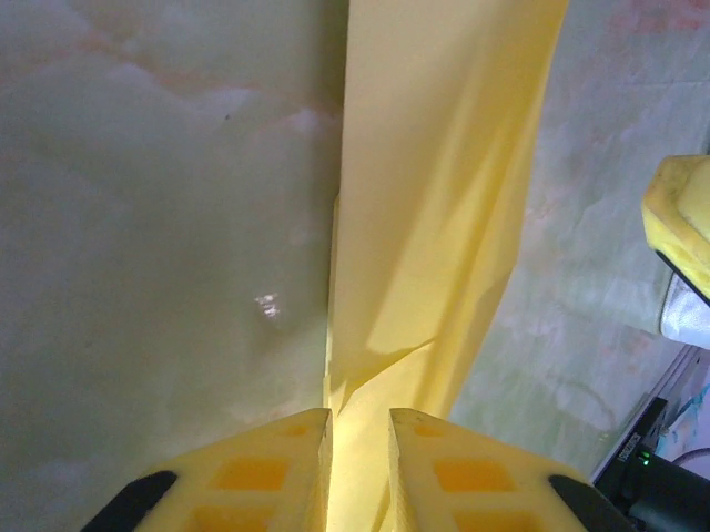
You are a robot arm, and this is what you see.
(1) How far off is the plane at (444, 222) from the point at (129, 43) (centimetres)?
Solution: Looks like 8.5 centimetres.
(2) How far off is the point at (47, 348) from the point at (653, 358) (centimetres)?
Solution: Looks like 45.1 centimetres.
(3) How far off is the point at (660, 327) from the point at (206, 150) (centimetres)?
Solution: Looks like 41.3 centimetres.
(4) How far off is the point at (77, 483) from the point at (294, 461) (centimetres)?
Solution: Looks like 3.7 centimetres.
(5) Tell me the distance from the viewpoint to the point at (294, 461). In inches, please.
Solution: That's 2.7 inches.
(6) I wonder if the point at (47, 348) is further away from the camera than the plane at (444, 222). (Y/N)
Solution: N
